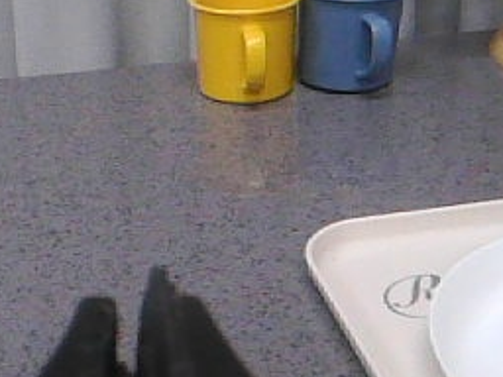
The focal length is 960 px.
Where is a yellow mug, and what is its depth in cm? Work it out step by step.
Location: (246, 16)
Opposite edges: (197, 41), (295, 41)
Size in the image = 295 - 197 = 98 px
Actual size ~ 6.7 cm
Distance = focal length * actual size / size in the image = 960 * 6.7 / 98 = 65.6 cm
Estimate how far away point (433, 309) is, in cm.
38.7
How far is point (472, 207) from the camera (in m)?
0.482
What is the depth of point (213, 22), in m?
0.643
